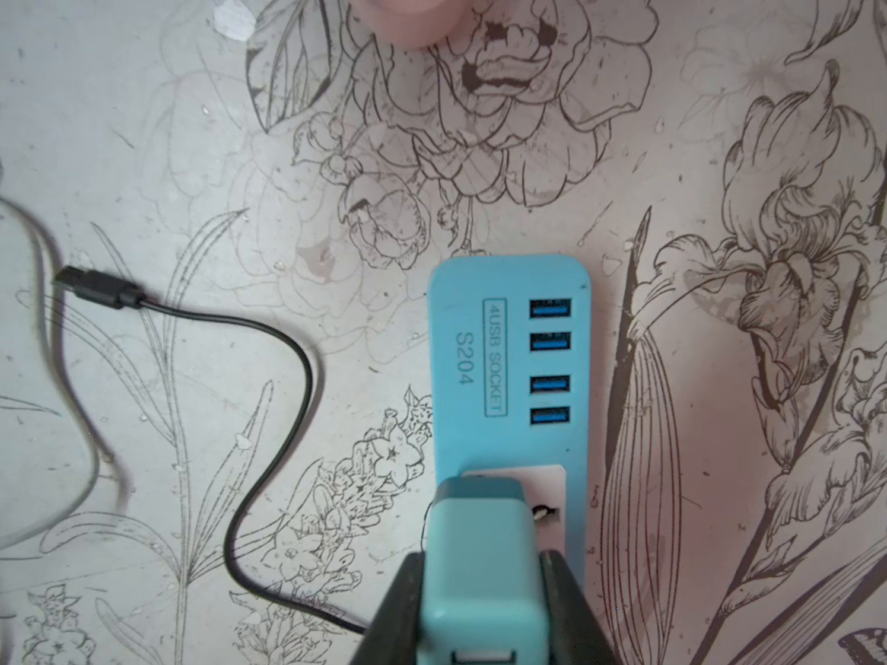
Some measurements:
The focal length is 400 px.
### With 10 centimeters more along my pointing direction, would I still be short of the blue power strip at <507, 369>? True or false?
false

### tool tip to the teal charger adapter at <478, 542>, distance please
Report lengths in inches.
0.5

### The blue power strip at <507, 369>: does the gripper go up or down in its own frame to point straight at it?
up

